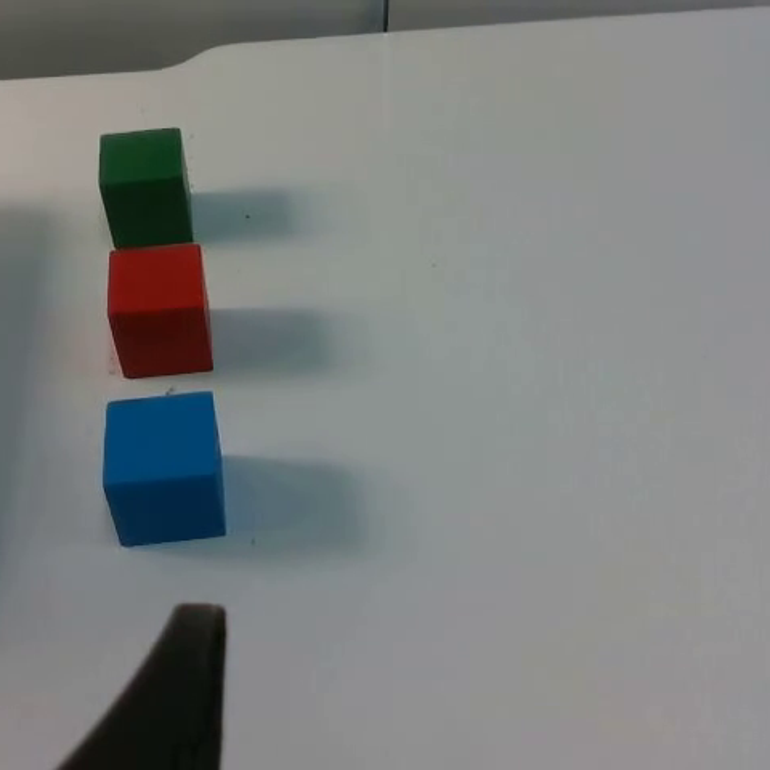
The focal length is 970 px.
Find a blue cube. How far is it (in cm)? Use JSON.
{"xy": [164, 469], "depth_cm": 41.3}
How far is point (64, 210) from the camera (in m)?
0.597
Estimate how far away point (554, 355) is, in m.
0.509
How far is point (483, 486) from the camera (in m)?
0.460
